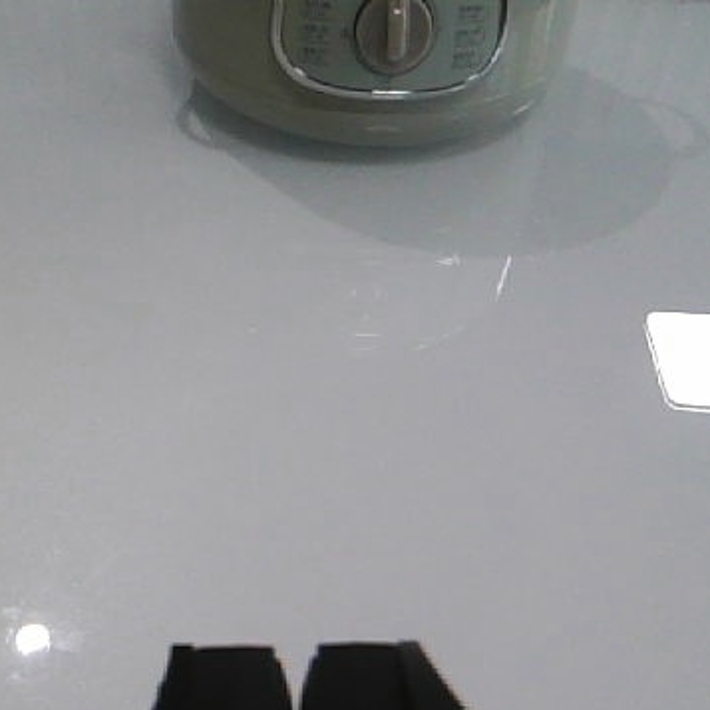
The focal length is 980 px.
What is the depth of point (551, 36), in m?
0.547
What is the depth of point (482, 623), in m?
0.358
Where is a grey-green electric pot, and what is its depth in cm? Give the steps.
Location: (343, 70)
Edges: (195, 72), (551, 72)
Apparent size = 551 - 195 = 356 px
Actual size ≈ 20.5 cm
Depth = focal length × actual size / apparent size = 980 × 20.5 / 356 = 56.4 cm
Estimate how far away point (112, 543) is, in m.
0.378
